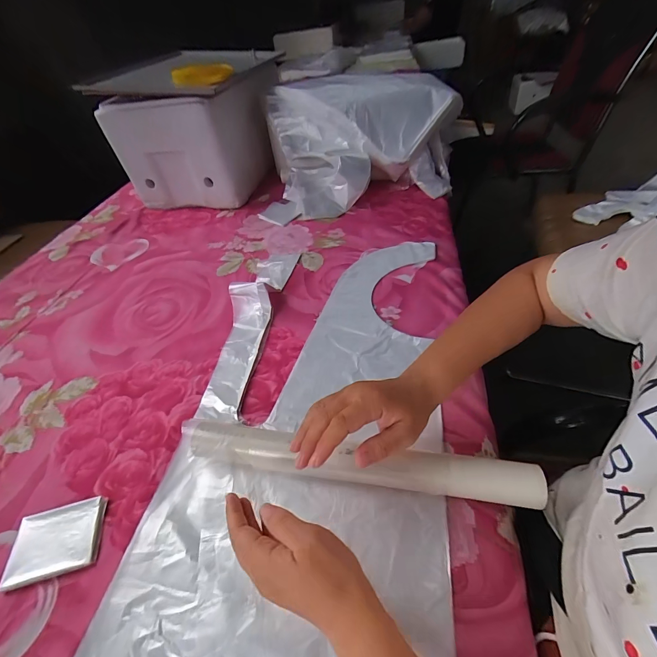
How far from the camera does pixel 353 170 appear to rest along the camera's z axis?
72.3cm

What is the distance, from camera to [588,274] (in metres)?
0.291

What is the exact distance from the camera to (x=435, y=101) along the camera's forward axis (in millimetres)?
732

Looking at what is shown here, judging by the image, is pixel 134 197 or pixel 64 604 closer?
pixel 64 604

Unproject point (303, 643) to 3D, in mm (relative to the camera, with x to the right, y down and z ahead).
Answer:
(-21, 258, 271)

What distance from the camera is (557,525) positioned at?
0.323 meters

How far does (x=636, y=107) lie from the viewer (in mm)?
1115

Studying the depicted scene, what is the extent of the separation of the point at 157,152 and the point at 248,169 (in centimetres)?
20.0

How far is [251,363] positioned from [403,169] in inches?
23.18

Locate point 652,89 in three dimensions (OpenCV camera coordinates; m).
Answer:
(1.062, -0.781, 1.083)

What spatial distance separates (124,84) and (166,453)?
847mm

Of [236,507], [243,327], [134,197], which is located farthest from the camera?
[134,197]

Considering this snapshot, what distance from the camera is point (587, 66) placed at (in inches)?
44.34

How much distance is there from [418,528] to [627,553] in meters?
0.164

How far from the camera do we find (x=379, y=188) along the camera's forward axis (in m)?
0.801

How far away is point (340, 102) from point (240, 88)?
0.215m

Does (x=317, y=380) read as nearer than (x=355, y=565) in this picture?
No

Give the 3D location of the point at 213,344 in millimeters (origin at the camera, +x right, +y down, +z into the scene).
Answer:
(-179, 25, 515)

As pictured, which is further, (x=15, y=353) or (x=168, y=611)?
(x=15, y=353)

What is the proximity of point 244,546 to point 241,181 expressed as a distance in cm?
79.8

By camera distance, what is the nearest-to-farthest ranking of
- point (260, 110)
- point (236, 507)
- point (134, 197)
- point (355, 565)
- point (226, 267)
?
point (355, 565), point (236, 507), point (226, 267), point (260, 110), point (134, 197)

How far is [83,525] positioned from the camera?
0.344 meters

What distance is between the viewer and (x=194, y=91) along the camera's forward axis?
0.621 meters
